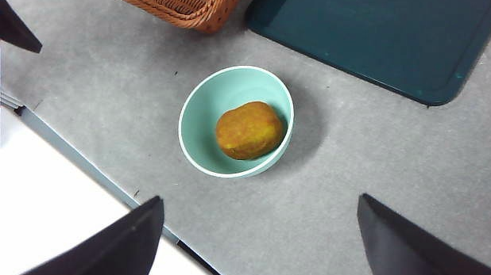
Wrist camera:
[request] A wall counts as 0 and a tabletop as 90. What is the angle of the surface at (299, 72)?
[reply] 90 degrees.
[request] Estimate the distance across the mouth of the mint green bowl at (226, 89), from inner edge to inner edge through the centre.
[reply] 11.3 cm.
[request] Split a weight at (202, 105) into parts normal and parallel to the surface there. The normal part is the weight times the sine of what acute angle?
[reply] 24 degrees.
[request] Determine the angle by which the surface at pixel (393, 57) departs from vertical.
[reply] 89 degrees.
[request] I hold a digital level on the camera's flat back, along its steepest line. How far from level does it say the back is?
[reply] 27 degrees.
